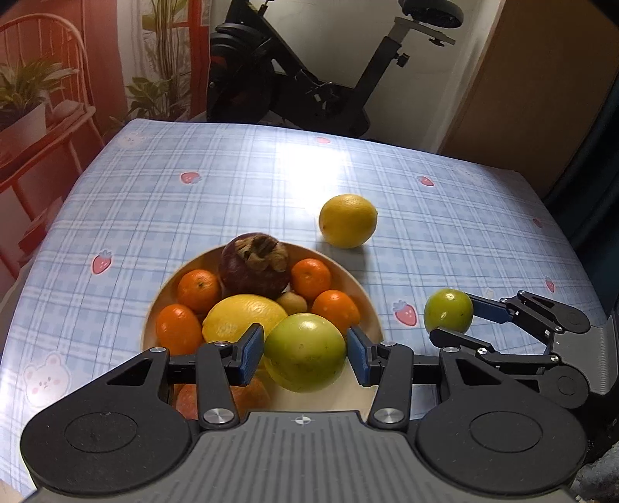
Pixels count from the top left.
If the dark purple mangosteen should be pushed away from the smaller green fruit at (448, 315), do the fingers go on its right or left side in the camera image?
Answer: right
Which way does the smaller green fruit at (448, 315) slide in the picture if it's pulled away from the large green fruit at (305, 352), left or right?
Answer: right
